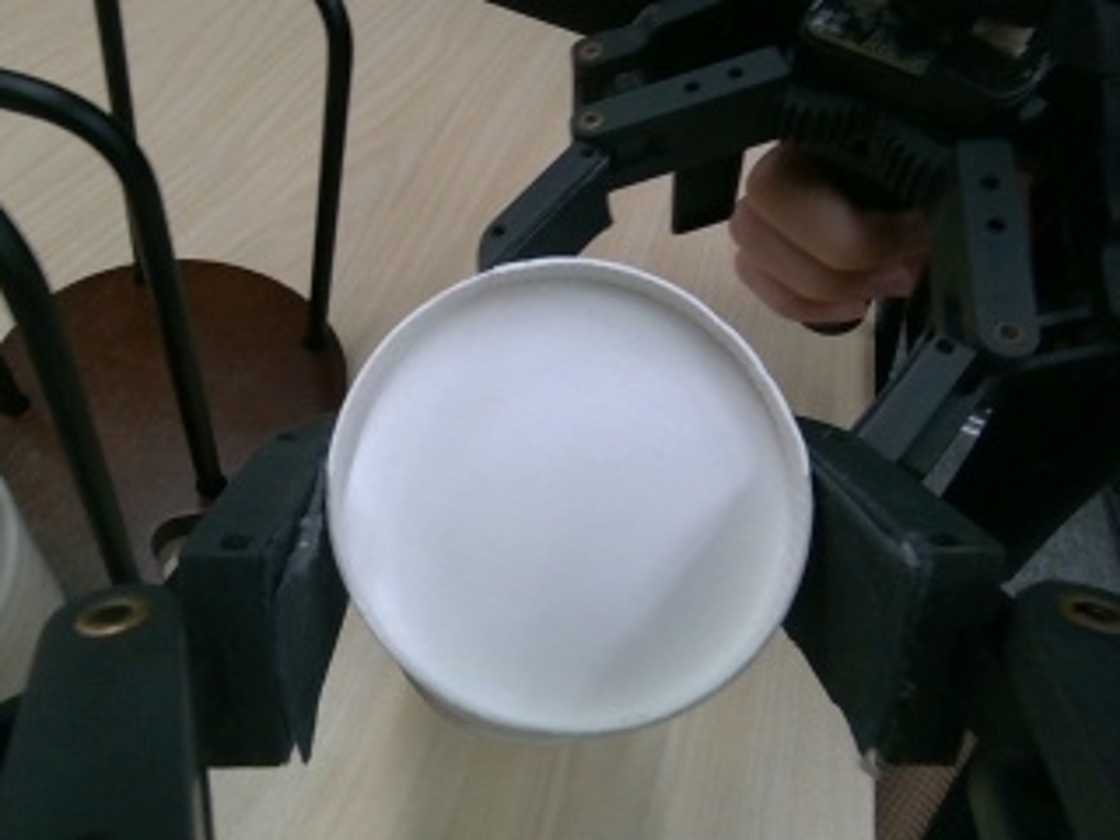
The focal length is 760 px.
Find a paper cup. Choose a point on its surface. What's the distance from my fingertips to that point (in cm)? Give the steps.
Where the fingertips would meet: at (548, 471), depth ≈ 11.4 cm
Paper cup: at (572, 495), depth ≈ 8.2 cm
Forward = object depth - fingertip depth = 8.2 - 11.4 = -3.2 cm
Right of the fingertips ≈ 0.0 cm
Down from the fingertips ≈ 0.1 cm
Straight-line distance = sqrt(forward^2 + right^2 + down^2) = sqrt((-3.2)^2 + 0.0^2 + 0.1^2) = 3.2 cm
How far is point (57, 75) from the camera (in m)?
0.35
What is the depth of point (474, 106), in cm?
39.9
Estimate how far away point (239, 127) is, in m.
0.35
